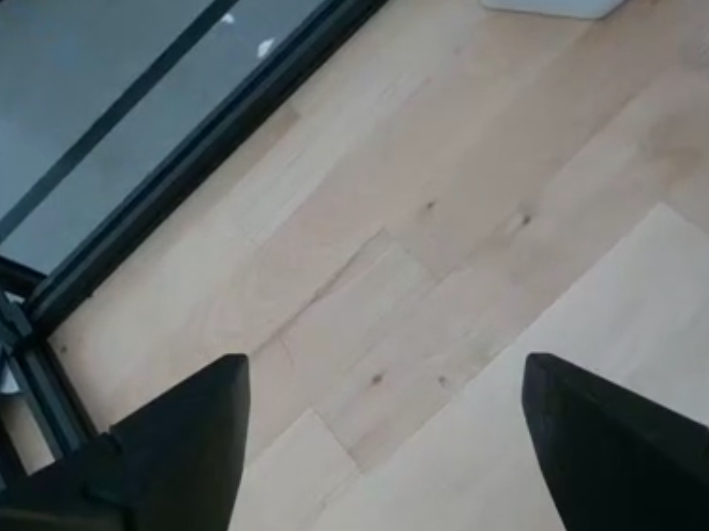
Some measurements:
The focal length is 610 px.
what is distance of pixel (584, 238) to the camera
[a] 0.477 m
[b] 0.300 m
b
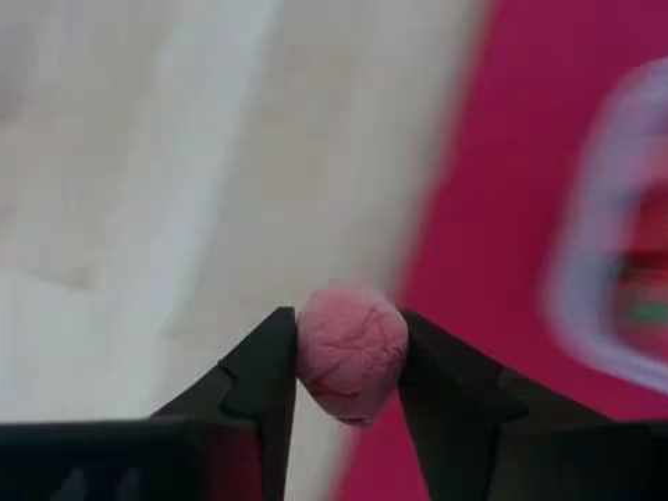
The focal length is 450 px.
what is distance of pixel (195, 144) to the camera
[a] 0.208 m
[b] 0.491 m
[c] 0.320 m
a
